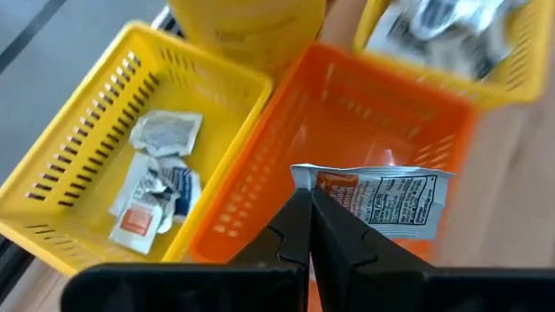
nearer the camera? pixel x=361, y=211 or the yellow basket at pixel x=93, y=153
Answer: pixel x=361, y=211
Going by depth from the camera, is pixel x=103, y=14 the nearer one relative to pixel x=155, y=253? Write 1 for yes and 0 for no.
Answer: 0
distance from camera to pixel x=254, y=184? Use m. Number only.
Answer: 0.200
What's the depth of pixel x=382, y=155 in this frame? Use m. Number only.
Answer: 0.223
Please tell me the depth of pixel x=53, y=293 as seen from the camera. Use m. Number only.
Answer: 0.212
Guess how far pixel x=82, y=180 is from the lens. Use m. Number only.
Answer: 0.219
